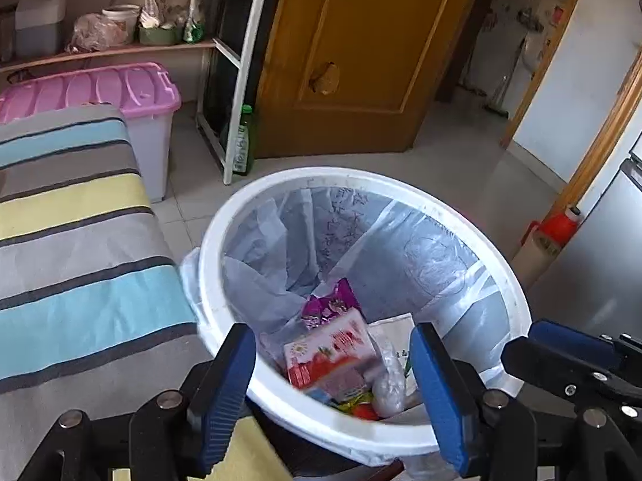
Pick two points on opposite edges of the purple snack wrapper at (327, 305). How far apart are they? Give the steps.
Actual span ≈ 5.7 cm
Opposite edges: (302, 318), (353, 293)
Apparent span = √((353 − 302)² + (318 − 293)²) = 57 px
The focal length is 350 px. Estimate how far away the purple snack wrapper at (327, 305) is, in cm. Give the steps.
Distance = focal length × actual span ÷ apparent span = 350 × 5.7 ÷ 57 = 35.0 cm
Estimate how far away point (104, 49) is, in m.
0.767
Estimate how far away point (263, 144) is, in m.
1.208
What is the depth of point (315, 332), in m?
0.287
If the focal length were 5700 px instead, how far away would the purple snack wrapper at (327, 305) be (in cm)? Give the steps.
Distance = focal length × actual span ÷ apparent span = 5700 × 5.7 ÷ 57 = 570.0 cm
